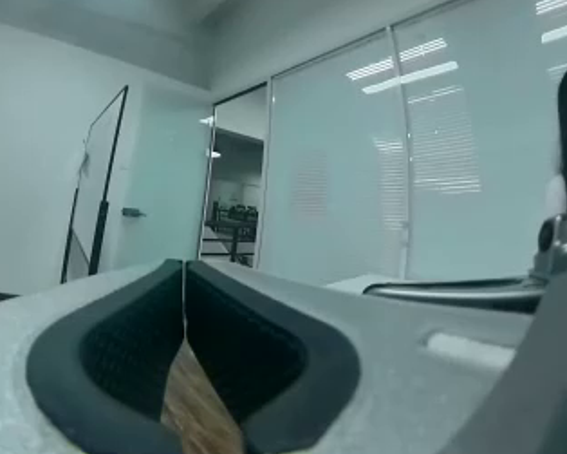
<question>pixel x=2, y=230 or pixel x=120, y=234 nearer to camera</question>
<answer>pixel x=2, y=230</answer>
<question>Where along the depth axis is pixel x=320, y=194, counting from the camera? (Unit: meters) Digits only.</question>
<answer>1.99</answer>
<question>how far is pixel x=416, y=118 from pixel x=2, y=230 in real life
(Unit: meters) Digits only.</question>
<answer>3.17</answer>
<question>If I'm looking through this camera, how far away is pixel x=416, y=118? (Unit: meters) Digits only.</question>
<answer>1.56</answer>
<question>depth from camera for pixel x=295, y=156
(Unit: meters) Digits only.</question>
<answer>2.13</answer>
